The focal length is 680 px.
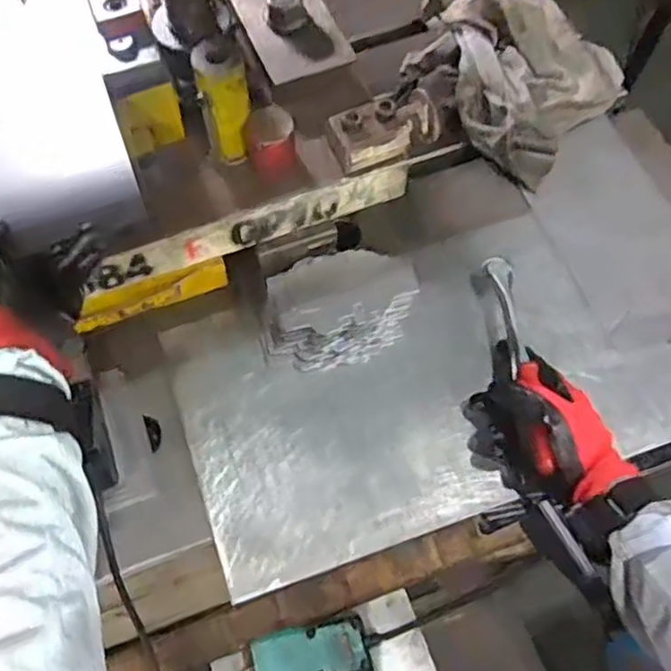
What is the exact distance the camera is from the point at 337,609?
1.259 meters

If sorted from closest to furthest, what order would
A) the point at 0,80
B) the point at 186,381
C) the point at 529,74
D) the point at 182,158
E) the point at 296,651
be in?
the point at 0,80, the point at 182,158, the point at 186,381, the point at 529,74, the point at 296,651

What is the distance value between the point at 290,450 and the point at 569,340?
27.7cm

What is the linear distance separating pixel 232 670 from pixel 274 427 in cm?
86.3

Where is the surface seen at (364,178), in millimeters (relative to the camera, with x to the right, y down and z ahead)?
(24, -137, 599)

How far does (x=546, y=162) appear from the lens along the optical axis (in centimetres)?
74.1

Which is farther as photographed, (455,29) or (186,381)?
(455,29)

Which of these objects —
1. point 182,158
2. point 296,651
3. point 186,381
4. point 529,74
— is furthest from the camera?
point 296,651

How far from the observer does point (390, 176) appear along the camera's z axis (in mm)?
616

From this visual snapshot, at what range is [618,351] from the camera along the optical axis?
0.671 meters

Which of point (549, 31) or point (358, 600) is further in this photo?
point (358, 600)

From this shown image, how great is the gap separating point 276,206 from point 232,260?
0.127m

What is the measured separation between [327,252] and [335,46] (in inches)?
7.27

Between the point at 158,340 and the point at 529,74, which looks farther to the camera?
the point at 529,74

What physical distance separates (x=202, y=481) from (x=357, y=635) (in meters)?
0.790

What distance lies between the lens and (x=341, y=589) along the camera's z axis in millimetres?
1279

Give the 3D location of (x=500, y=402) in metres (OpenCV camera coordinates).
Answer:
(0.135, 0.056, 0.584)

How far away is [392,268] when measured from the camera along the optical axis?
63.8cm

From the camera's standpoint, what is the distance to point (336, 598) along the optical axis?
1268 mm

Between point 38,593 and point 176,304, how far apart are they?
381 millimetres

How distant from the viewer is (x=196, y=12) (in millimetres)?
580

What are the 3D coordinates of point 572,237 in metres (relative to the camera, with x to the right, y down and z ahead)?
(0.238, -0.100, 0.715)

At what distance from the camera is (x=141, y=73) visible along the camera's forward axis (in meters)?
0.525
